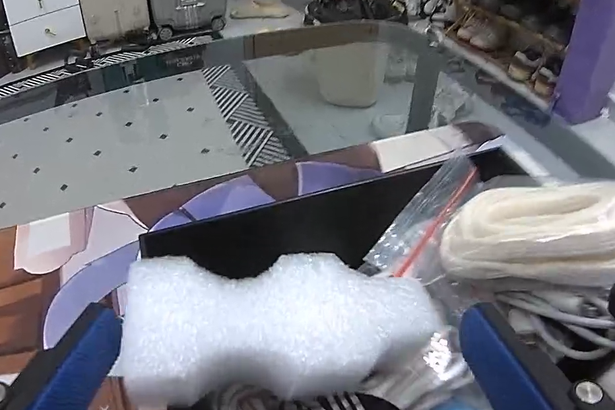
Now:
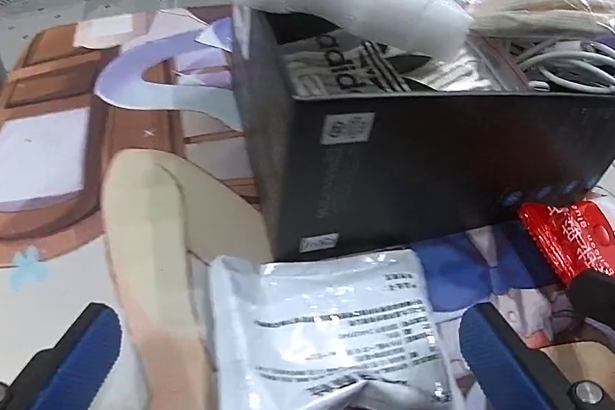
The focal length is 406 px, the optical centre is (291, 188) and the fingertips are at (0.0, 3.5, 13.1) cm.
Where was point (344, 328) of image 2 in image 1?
out of view
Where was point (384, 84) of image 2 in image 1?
out of view
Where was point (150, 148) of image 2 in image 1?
out of view
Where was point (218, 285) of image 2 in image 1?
out of view
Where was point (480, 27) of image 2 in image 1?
[459, 274]
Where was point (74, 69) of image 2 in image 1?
[21, 306]
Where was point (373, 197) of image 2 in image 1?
out of view
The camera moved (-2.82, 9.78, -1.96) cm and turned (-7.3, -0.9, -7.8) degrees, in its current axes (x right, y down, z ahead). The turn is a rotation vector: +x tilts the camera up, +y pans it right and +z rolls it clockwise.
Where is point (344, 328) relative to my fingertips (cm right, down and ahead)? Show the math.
Match in image 1: out of view, so can't triangulate
Estimated depth ~ 12.6 cm
Right of the camera ~ 1.7 cm
Down from the camera ~ 4.6 cm
Offset = (right, down, depth) - fingertips = (1.7, 4.6, 12.6) - (0.0, 3.5, 13.1) = (1.7, 1.1, -0.5) cm
Between the fingers? yes
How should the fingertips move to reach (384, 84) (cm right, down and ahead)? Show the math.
Match in image 1: out of view, so can't triangulate
Estimated depth ~ 14.9 cm
Right of the camera ~ 3.6 cm
Down from the camera ~ -4.0 cm
Offset = (right, down, depth) - fingertips = (3.6, -4.0, 14.9) - (0.0, 3.5, 13.1) = (3.6, -7.5, 1.8) cm
Between the fingers? no
